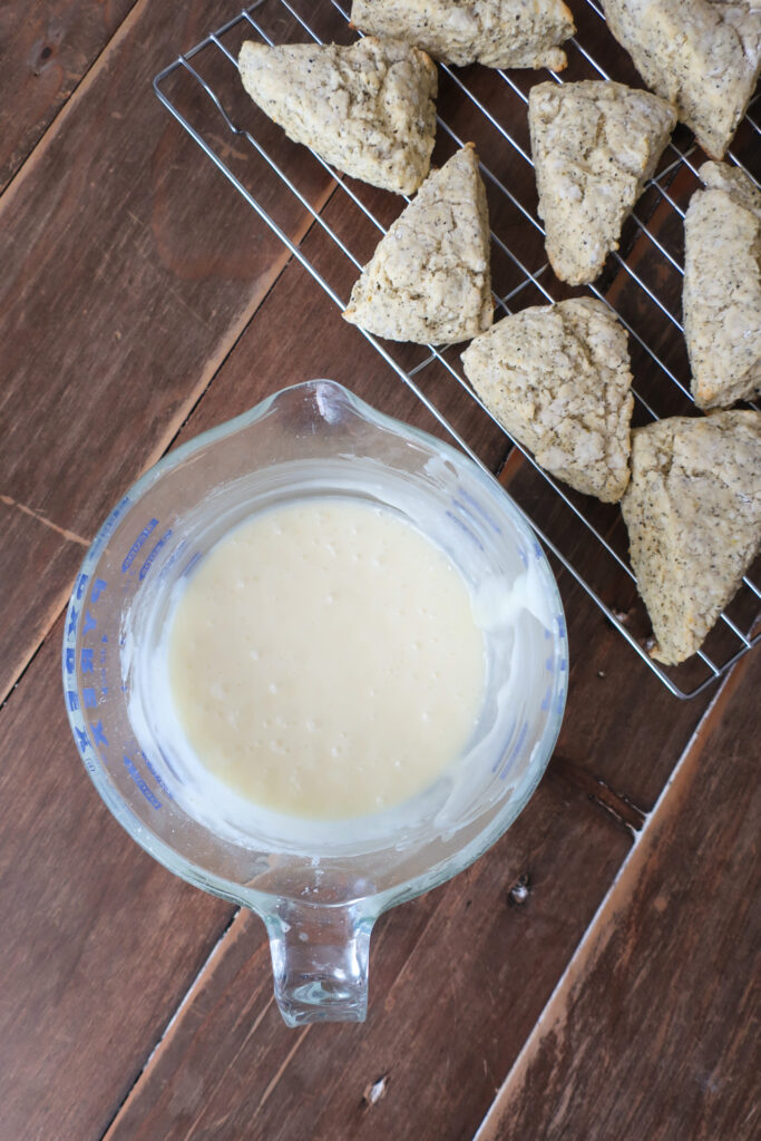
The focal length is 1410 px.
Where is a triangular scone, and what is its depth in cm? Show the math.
Position in the image: (592, 164)
Edges: (569, 281), (608, 80)
Size in pixels = sqrt((608 - 569)^2 + (281 - 80)^2) = 205 px
Real size: about 7.0 cm
Distance from the camera = focal length * real size / size in pixels = 1410 * 7.0 / 205 = 48.1 cm
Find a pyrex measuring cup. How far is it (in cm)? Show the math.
Position in the image: (269, 846)
Edges: (300, 384), (328, 1018)
Size in pixels = sqrt((328 - 300)^2 + (1018 - 384)^2) = 635 px
Real size: about 20.3 cm
Distance from the camera = focal length * real size / size in pixels = 1410 * 20.3 / 635 = 45.1 cm
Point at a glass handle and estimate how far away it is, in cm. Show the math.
Position in the image: (320, 962)
Edges: (310, 904), (330, 1021)
Size in pixels = sqrt((330 - 310)^2 + (1021 - 904)^2) = 119 px
Real size: about 3.6 cm
Distance from the camera = focal length * real size / size in pixels = 1410 * 3.6 / 119 = 42.7 cm
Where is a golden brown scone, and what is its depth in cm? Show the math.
Position in the image: (561, 389)
Edges: (519, 314), (620, 496)
Size in pixels = sqrt((620 - 519)^2 + (496 - 314)^2) = 208 px
Real size: about 7.1 cm
Distance from the camera = focal length * real size / size in pixels = 1410 * 7.1 / 208 = 48.1 cm
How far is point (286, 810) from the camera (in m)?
0.457
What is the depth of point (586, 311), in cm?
48.5
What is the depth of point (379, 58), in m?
0.485
